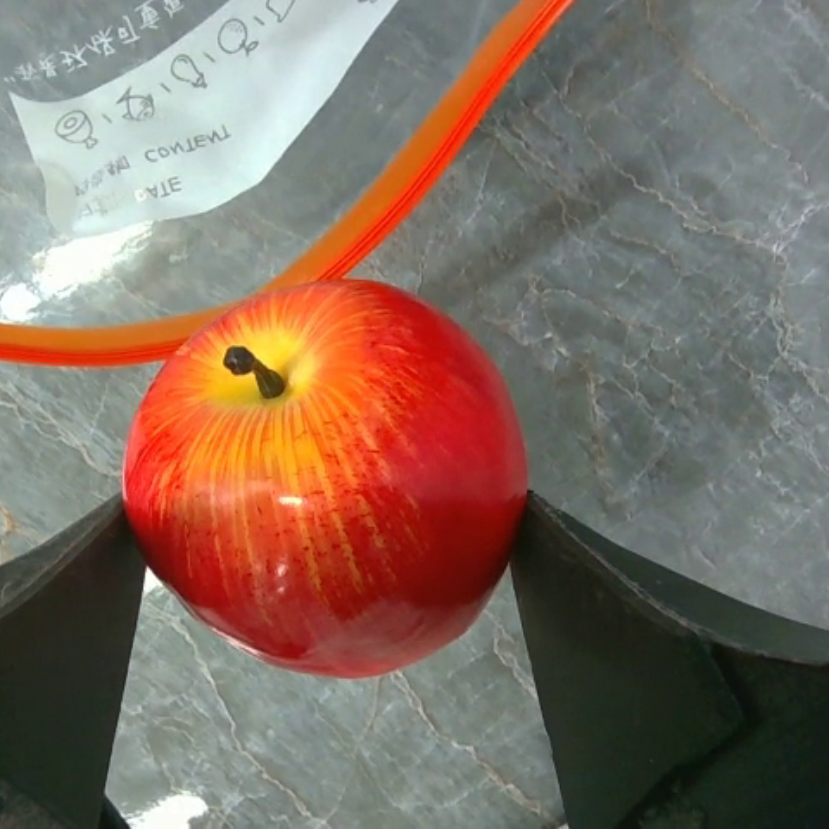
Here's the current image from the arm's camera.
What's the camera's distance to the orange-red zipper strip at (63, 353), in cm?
approx. 15.3 centimeters
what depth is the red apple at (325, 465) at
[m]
approx. 0.108 meters
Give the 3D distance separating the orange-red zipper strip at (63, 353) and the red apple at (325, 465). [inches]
approx. 3.1 inches
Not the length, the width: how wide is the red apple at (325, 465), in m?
approx. 0.077 meters
